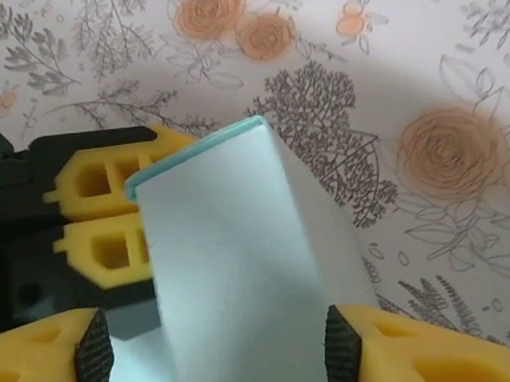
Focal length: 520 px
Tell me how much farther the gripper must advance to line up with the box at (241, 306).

17 mm

